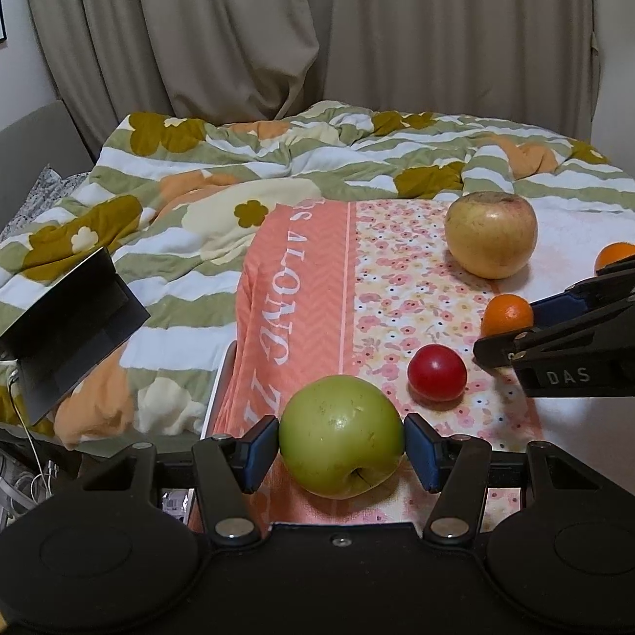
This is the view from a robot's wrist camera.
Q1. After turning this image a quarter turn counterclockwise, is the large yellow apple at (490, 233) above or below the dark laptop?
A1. Above.

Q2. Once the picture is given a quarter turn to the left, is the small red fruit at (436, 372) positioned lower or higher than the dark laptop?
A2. Higher.

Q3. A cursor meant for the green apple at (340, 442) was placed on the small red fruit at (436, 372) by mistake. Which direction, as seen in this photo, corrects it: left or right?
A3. Left.

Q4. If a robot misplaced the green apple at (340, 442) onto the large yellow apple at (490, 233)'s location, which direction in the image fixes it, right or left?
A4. Left.

